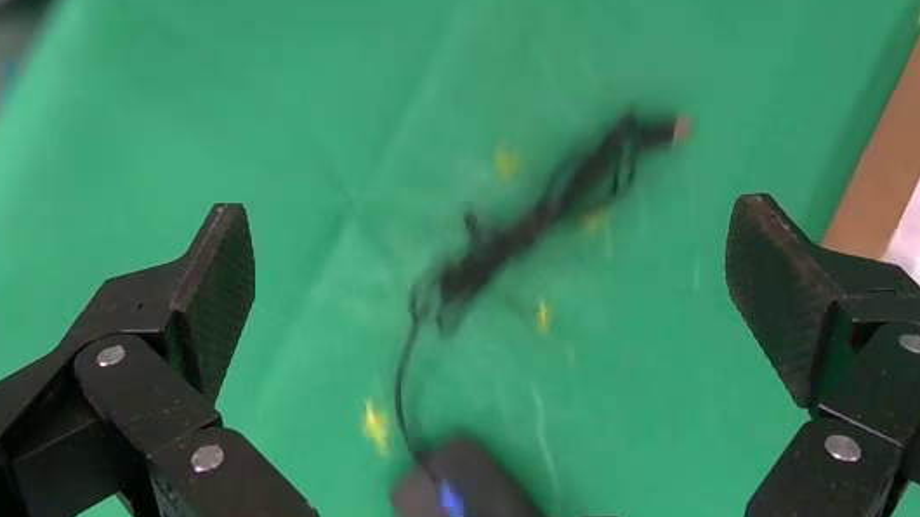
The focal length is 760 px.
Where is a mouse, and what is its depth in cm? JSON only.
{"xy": [459, 498], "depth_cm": 38.0}
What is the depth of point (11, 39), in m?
0.329
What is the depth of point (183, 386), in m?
0.093
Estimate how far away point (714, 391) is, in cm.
41.9
